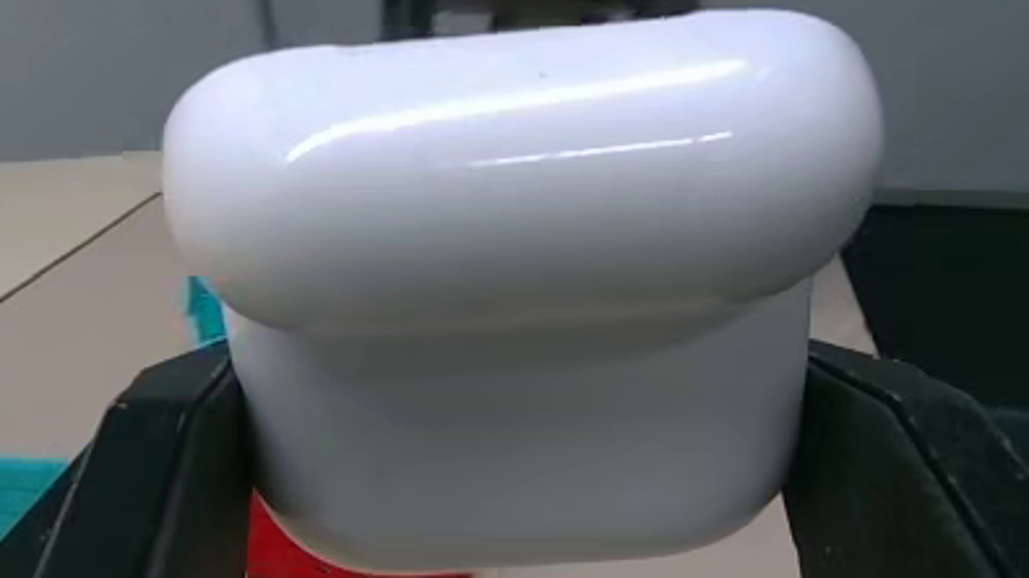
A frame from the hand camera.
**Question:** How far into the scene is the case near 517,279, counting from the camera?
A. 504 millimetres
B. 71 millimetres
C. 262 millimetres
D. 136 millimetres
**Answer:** B. 71 millimetres

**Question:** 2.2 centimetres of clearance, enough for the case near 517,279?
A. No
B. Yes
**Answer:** A. No

